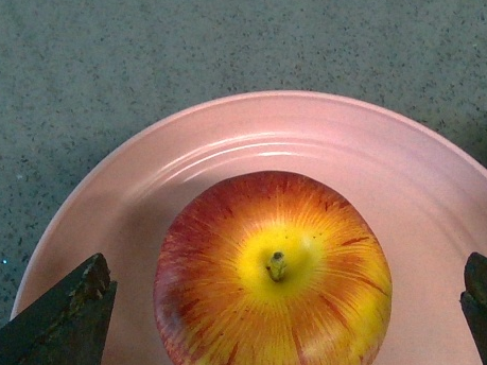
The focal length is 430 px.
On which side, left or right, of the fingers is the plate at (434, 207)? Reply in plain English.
My answer: right.

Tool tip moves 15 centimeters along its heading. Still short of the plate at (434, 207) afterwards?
no

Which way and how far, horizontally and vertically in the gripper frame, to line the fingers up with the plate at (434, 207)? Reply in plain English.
Move the gripper 7.4 centimeters to the right and 3.4 centimeters down.

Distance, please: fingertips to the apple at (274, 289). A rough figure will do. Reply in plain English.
My estimate: 1 centimeter.

